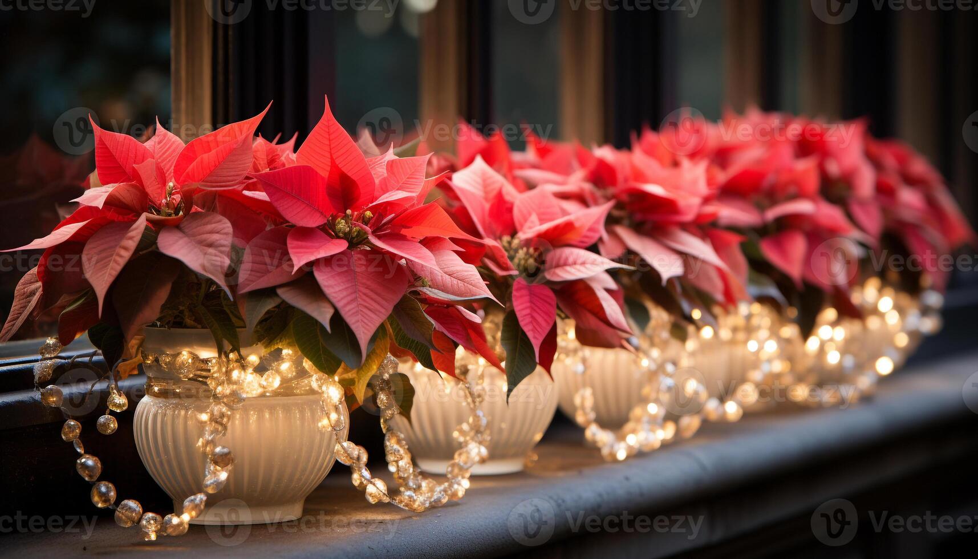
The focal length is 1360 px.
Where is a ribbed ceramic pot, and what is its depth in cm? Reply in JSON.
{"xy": [250, 437], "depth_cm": 106.6}
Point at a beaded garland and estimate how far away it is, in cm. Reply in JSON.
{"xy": [234, 396], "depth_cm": 102.7}
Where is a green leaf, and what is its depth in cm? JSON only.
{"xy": [516, 352], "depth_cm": 115.3}
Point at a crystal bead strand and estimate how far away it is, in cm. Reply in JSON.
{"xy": [110, 424], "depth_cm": 101.9}
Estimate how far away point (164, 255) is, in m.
0.994
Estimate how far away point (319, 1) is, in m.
1.383
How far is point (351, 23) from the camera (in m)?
1.526
